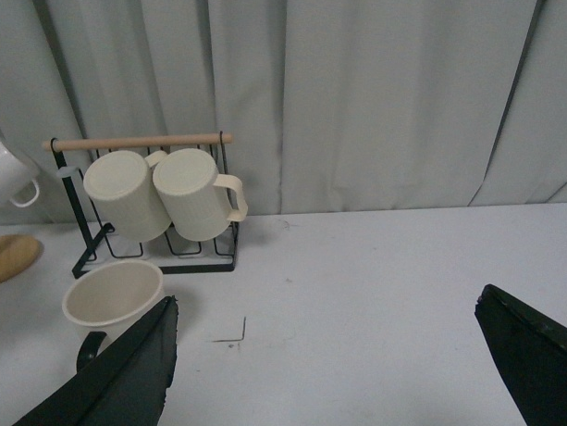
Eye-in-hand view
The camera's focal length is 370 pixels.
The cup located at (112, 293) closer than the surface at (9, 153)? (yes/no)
Yes
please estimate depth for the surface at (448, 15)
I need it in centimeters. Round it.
46 cm
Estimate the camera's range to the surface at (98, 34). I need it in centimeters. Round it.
45 cm
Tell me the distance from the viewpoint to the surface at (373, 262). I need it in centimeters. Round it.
52 cm
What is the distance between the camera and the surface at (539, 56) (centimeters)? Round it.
48 cm
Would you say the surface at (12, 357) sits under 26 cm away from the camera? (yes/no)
No
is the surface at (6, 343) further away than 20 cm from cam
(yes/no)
Yes
